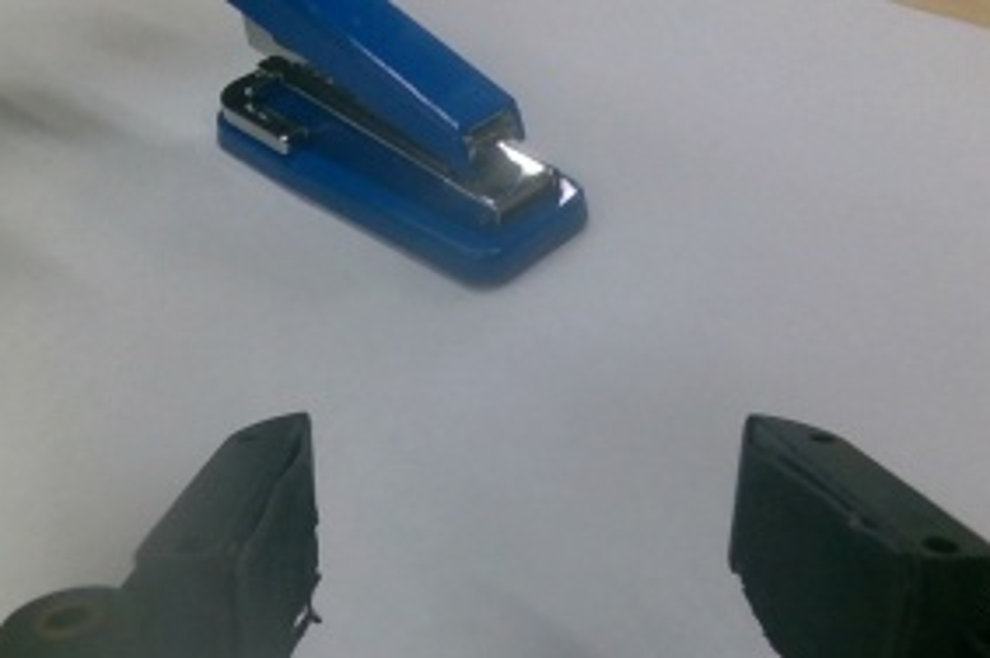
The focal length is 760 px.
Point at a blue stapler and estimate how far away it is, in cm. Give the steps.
Position in the image: (369, 117)
Edge pixels: (350, 219), (443, 47)
Size in pixels = sqrt((443 - 350)**2 + (219 - 47)**2) = 196 px
Physical size ~ 5.5 cm
Distance = focal length * physical size / size in pixels = 760 * 5.5 / 196 = 21.3 cm
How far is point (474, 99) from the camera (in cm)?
20.5
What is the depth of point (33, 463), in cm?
17.8
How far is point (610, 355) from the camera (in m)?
0.192
